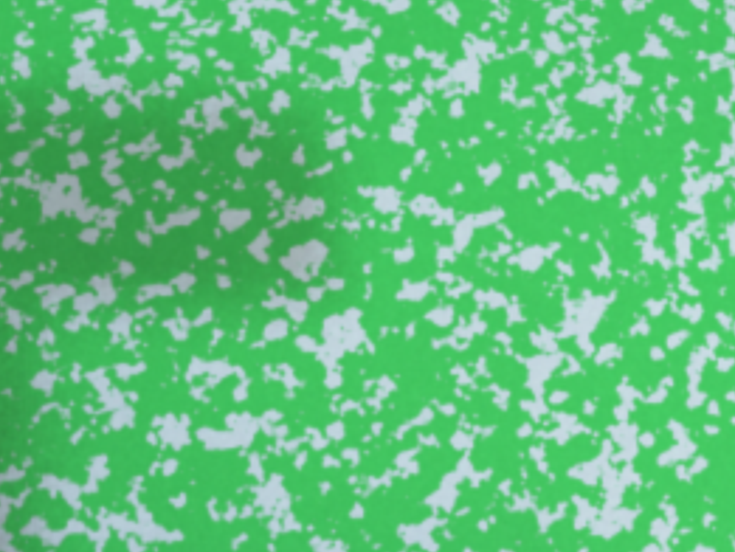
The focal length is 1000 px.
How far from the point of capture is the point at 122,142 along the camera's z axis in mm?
146

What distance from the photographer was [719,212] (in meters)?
0.142

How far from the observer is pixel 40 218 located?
14.2 centimetres

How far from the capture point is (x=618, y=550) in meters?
0.128

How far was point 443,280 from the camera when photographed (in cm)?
13.9

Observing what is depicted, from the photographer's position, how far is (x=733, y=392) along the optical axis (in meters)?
0.134

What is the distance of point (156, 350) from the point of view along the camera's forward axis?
0.448 feet

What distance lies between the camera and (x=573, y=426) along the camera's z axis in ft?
0.436
